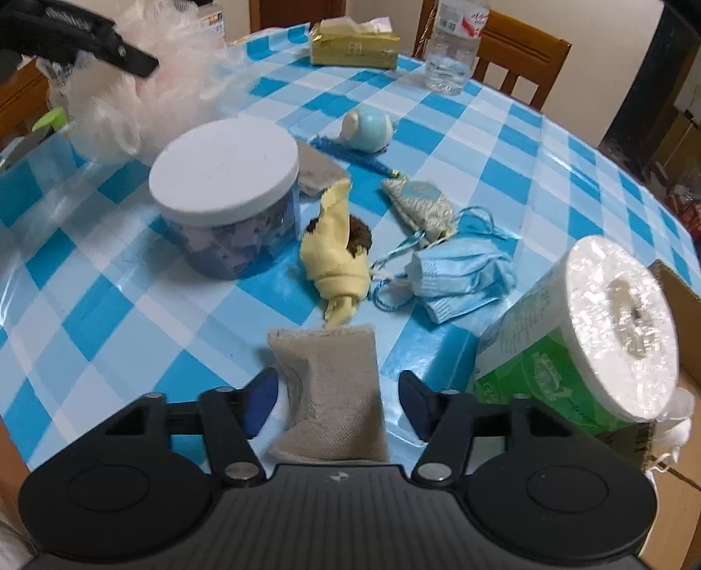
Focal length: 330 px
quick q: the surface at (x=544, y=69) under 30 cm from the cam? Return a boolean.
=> False
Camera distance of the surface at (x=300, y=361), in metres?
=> 0.150 m
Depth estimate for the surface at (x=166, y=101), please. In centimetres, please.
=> 16.9 cm
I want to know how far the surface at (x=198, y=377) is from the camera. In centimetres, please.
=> 18.7 cm
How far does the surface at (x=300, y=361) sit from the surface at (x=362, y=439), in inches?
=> 1.8 in
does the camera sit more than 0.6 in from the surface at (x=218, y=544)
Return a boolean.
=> True
